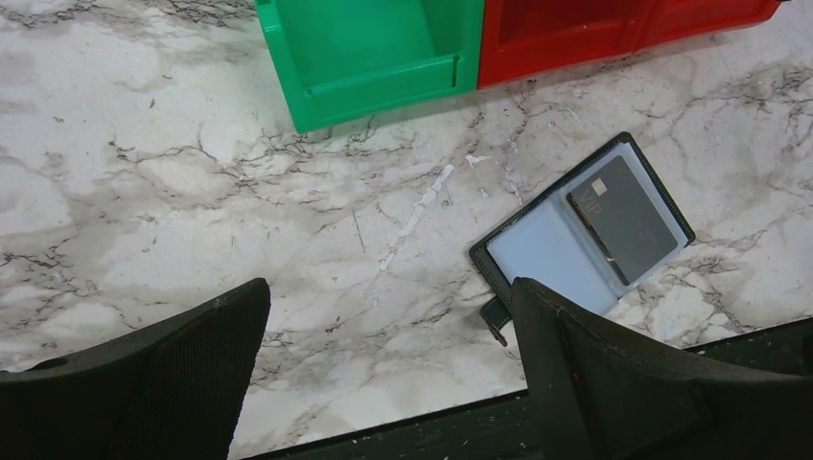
Which horizontal direction, as seen in the wrist camera image, should the dark grey credit card @ column 611, row 203 be moved so it's aligned with the gripper?
[A] right
[B] left
[B]
To place the dark grey credit card @ column 611, row 203 at the green bin @ column 371, row 57, which direction across the image would it travel, left or right?
[A] right
[B] left
[B]
Is the card holder @ column 585, row 249 close enough for the gripper's fingertips, given they can travel 0.5 meters at most?
[A] No
[B] Yes
[B]
Ignoring left and right, is the green bin @ column 371, row 57 up or down from the dark grey credit card @ column 611, row 203 in the picture?
[A] down
[B] up
[B]
